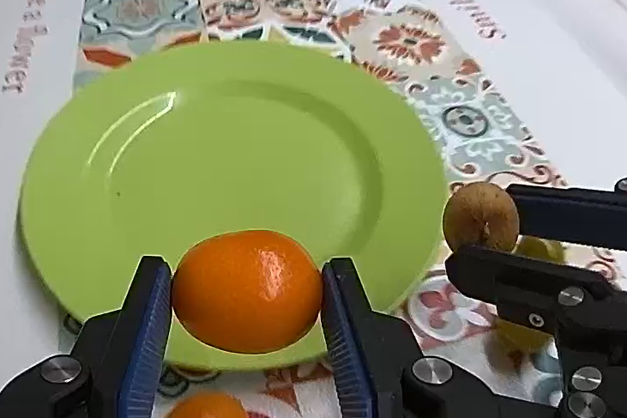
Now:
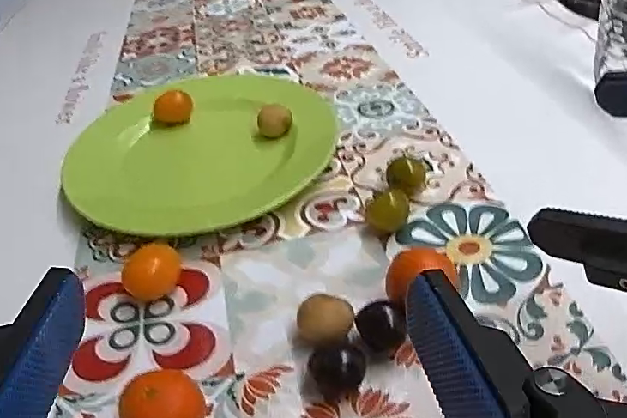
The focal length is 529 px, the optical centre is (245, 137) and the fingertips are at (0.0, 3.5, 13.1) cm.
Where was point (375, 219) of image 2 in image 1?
[509, 333]
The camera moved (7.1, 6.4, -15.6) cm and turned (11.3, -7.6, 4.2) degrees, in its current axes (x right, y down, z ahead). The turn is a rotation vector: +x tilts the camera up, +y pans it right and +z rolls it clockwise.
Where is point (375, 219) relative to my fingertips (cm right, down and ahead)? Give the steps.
Same point in image 1: (509, 333)
Lens distortion: too large to triangulate
Depth by eye ≈ 31.5 cm
Right of the camera ≈ 8.0 cm
Down from the camera ≈ 5.0 cm
Offset = (right, down, depth) - fingertips = (8.0, 5.0, 31.5) - (0.0, 3.5, 13.1) = (8.0, 1.5, 18.4) cm
Between the fingers? no
